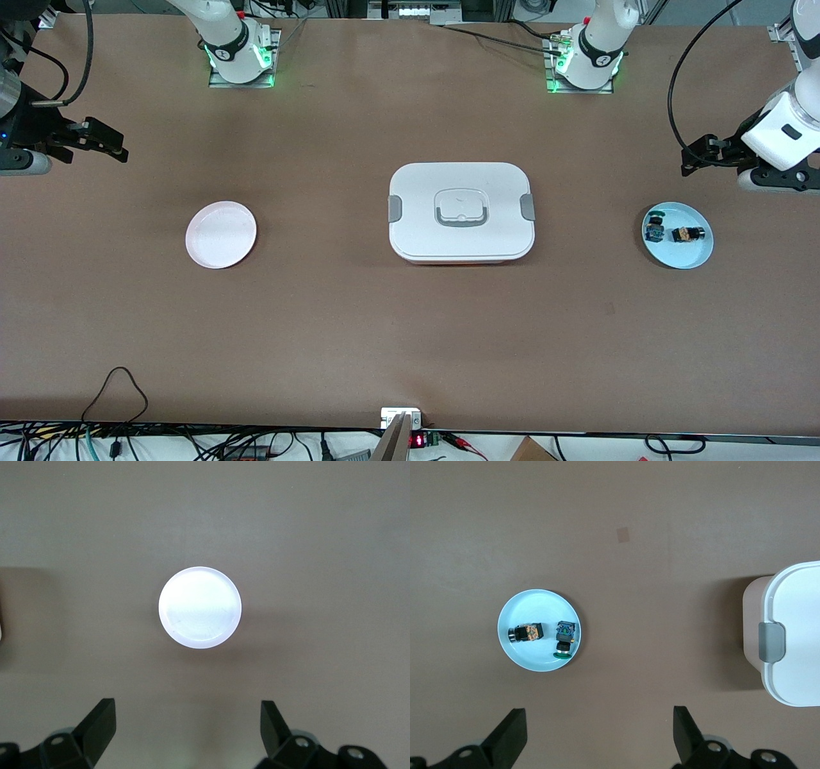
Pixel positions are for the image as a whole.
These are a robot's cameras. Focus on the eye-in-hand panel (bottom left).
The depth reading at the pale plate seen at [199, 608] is 56 cm.
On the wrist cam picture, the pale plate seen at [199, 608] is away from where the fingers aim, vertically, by 3 cm up.
